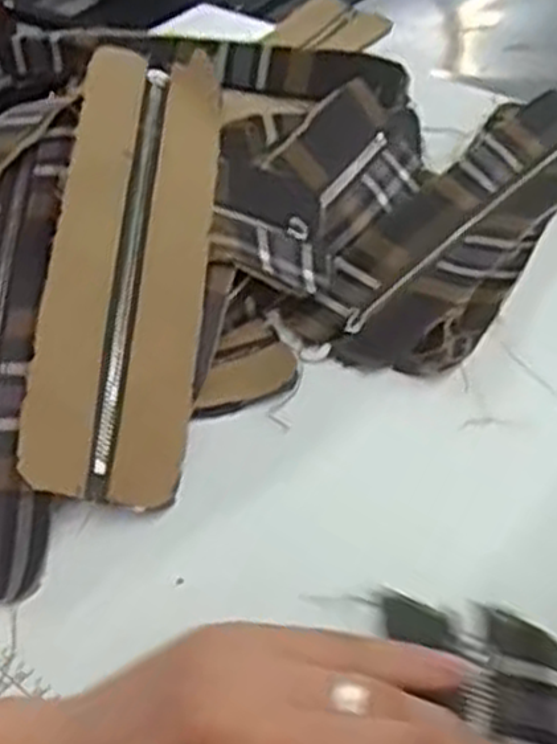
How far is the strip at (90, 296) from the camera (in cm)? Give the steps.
Edge pixels: (194, 53), (116, 505)
Real span ~ 20.8 cm
Span in pixels = sqrt((194 - 116)**2 + (505 - 53)**2) = 459 px
Focal length ~ 960 px
Distance from the camera = focal length * real span / span in pixels = 960 * 20.8 / 459 = 43.5 cm
